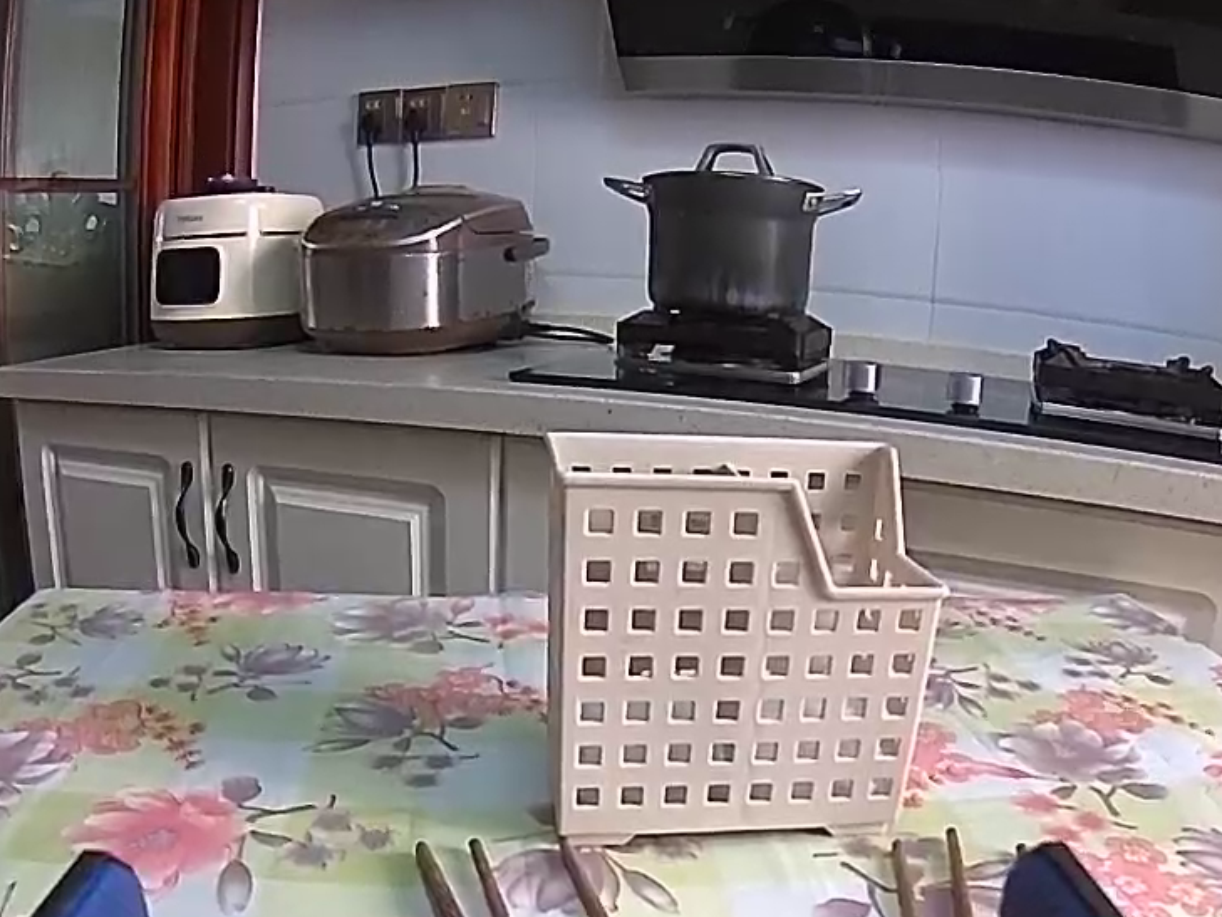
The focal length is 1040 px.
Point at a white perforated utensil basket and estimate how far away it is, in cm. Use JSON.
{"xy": [743, 606], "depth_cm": 36.9}
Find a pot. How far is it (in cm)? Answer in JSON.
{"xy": [724, 235], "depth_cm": 107.5}
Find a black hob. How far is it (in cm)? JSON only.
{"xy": [854, 386], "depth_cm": 94.9}
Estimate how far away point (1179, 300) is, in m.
1.20
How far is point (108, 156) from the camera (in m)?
1.57
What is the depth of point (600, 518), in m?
0.36
